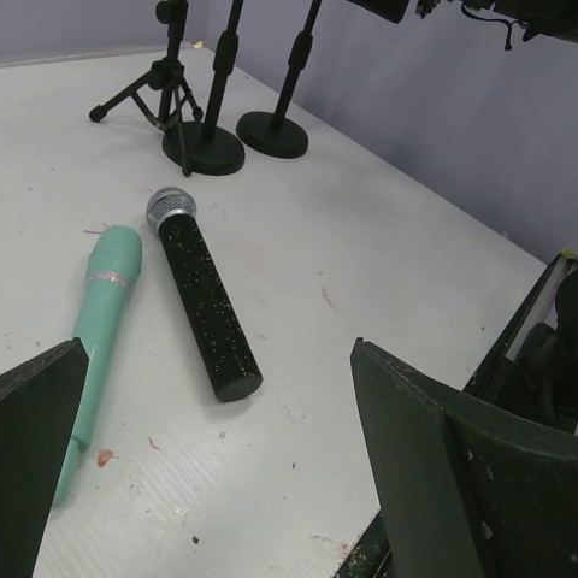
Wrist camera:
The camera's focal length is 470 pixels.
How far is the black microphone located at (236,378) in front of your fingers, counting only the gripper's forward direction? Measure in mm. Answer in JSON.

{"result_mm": 96}

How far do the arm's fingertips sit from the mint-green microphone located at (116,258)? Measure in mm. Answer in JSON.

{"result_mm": 268}

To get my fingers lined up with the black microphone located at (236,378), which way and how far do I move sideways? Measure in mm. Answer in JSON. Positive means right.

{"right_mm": 5}

